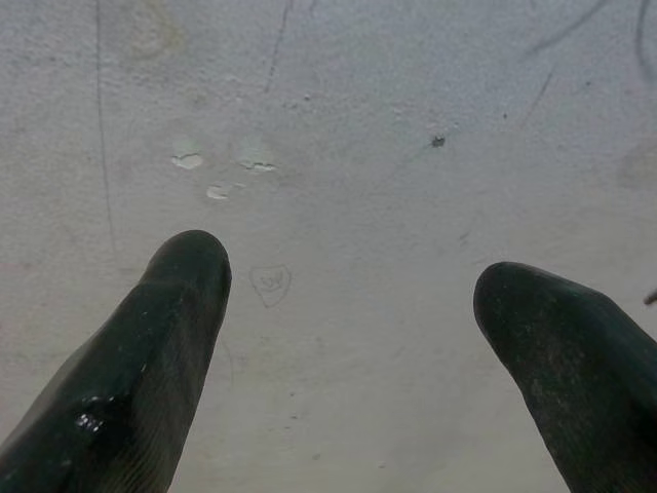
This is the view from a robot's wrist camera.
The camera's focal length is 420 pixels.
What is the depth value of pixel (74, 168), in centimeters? 23.3 centimeters
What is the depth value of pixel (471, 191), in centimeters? 28.1 centimeters
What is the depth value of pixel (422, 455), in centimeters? 48.7 centimeters
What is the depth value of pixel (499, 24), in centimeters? 22.1 centimeters
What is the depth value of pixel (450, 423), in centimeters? 45.4 centimeters
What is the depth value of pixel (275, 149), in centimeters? 24.4 centimeters
